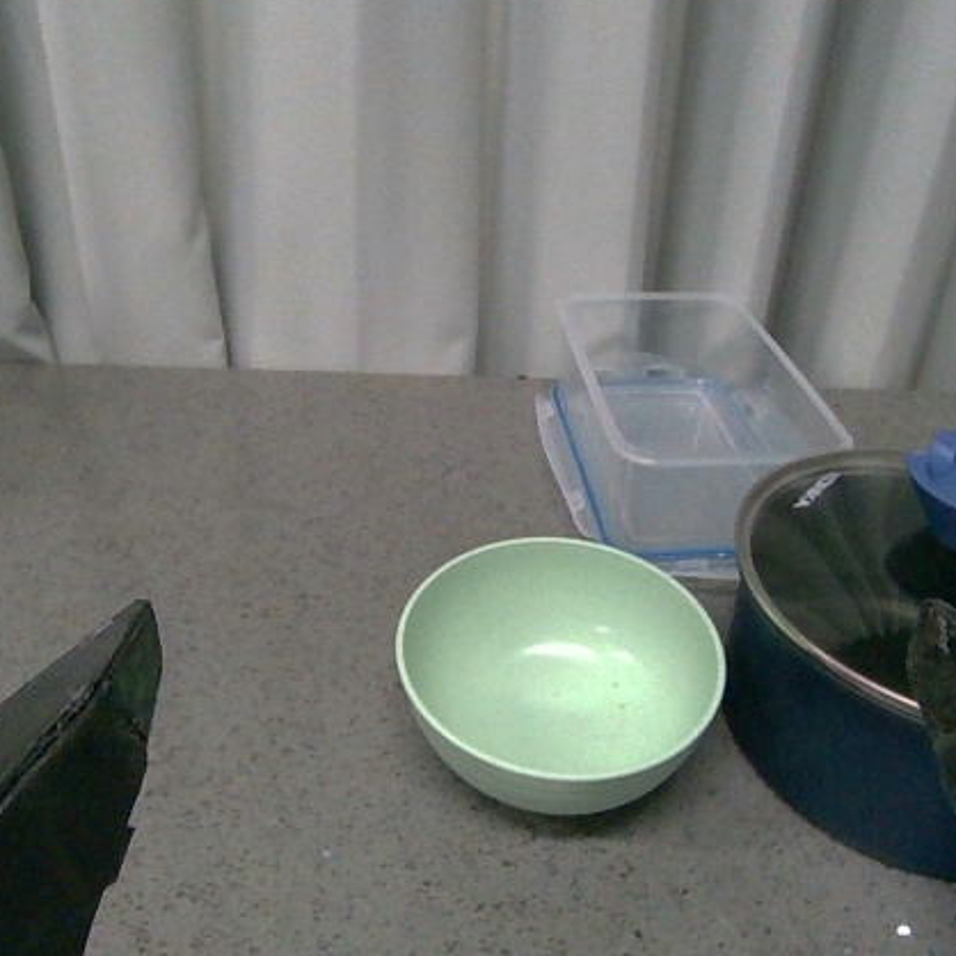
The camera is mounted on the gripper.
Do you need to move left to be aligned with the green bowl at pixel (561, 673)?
No
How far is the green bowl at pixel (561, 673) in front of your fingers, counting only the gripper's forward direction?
243 mm along the approach axis.
